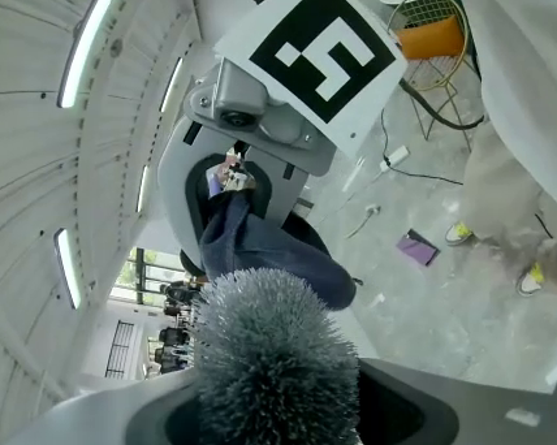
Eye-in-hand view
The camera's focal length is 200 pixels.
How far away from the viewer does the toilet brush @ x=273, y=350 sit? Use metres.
0.064 metres
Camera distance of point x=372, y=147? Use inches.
64.6 inches
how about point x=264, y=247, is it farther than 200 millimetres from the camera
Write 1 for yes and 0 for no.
0
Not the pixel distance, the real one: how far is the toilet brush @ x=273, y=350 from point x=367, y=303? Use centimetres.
142.1 centimetres
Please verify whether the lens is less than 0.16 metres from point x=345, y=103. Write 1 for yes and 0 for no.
1
